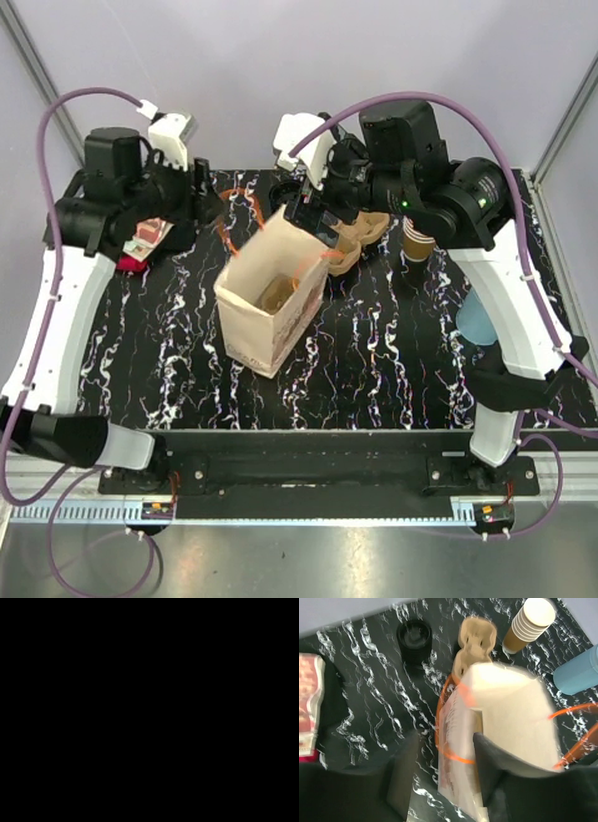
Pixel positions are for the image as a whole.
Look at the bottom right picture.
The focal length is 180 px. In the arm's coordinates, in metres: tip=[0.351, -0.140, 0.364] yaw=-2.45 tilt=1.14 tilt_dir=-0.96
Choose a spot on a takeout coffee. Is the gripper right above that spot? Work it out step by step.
Takeout coffee: at (413, 637)
Where the gripper would land: (424, 752)
Gap right in the picture ≈ -0.046 m
Gap up in the picture ≈ 0.289 m
Picture right, in the arm's axes = (cos(yaw), sin(yaw)) = (cos(-2.45), sin(-2.45)) = (-0.770, -0.638)
Picture up, in the arm's axes = (-sin(yaw), cos(yaw)) = (0.638, -0.770)
Move = gap right × picture right + gap up × picture up = -0.046 × (-0.770, -0.638) + 0.289 × (0.638, -0.770) = (0.220, -0.193) m
Target = tip + move = (0.351, -0.140) + (0.220, -0.193) = (0.571, -0.333) m
Distance to move = √(0.220² + (-0.193)²) = 0.293 m
Lined up (within 0.02 m)? 0.293 ≥ 0.02, so no
